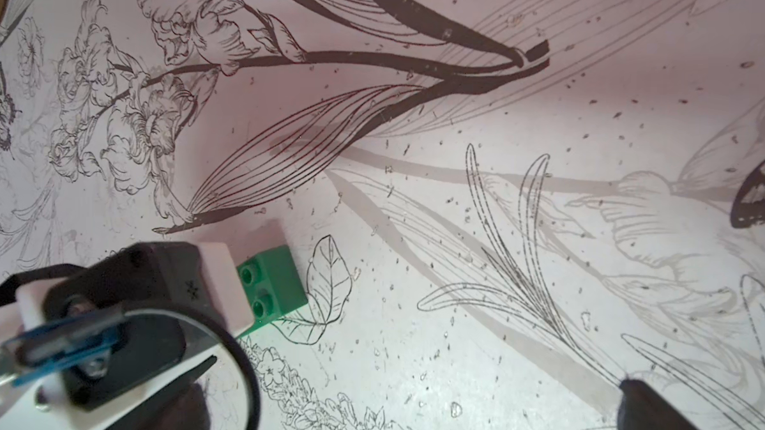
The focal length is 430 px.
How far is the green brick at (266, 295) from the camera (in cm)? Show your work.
True size: about 3.2 cm
Edges: (252, 257), (276, 320)
Apparent size = sqrt((276 - 252)^2 + (320 - 257)^2) = 67 px
Depth = focal length * true size / apparent size = 430 * 3.2 / 67 = 20.5 cm
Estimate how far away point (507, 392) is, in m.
0.174
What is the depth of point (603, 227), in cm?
15.5
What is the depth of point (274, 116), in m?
0.234
